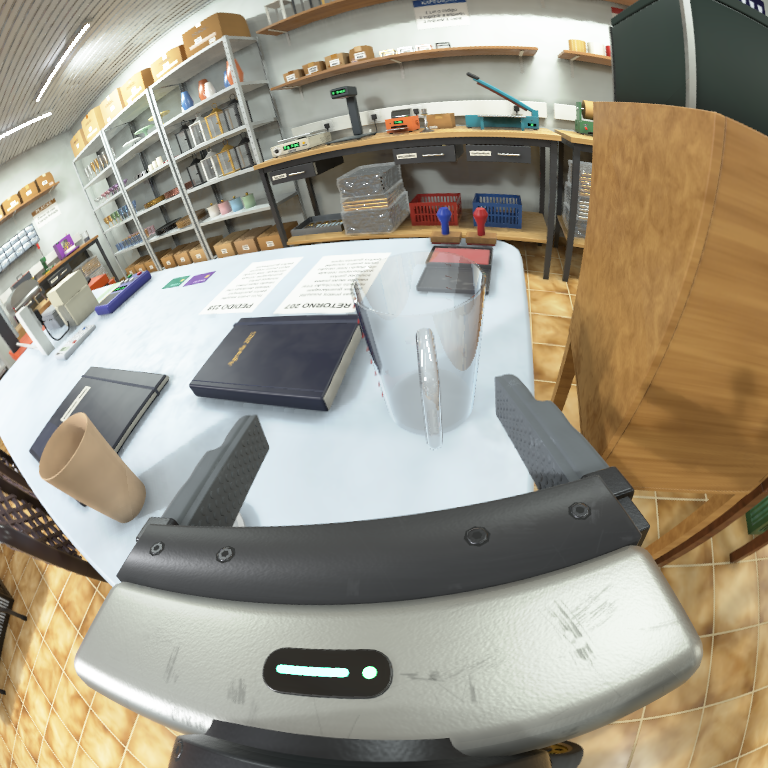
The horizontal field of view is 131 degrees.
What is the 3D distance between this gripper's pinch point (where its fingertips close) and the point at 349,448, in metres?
0.175

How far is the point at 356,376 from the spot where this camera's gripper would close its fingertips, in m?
0.238

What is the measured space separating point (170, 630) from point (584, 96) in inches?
102.14

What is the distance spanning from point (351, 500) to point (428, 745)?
266 mm

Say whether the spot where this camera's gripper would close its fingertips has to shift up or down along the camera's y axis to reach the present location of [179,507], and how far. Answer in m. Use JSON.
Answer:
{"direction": "down", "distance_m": 0.027}

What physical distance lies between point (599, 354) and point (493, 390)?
0.279 metres

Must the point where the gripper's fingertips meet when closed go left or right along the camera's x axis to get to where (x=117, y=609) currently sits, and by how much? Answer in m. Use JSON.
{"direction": "left", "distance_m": 0.050}

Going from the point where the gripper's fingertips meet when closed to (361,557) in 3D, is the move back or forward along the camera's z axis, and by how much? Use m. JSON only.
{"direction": "back", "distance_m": 0.097}

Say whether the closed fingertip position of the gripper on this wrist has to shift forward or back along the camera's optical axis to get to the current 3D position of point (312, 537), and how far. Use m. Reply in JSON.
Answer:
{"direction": "back", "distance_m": 0.091}

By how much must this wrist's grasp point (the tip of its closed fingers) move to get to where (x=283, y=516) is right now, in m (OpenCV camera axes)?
(-0.086, 0.105, 0.124)

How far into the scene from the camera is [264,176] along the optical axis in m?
1.831

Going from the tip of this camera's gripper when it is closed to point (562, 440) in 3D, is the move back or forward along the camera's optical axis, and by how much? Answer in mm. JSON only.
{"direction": "back", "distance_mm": 60}

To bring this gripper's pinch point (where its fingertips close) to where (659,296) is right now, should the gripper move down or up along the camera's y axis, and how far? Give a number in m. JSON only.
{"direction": "up", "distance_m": 0.105}

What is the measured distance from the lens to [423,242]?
2.070ft

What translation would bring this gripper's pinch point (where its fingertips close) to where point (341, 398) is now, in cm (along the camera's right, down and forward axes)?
(-4.3, 0.2, 21.4)

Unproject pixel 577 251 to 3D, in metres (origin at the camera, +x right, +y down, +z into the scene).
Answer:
(1.418, -0.971, 2.044)

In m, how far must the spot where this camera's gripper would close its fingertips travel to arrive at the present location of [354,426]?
0.188

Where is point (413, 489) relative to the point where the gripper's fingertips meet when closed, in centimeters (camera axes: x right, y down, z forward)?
(2.9, 7.6, 12.5)

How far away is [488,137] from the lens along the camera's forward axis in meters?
1.334

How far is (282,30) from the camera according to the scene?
1.339 m
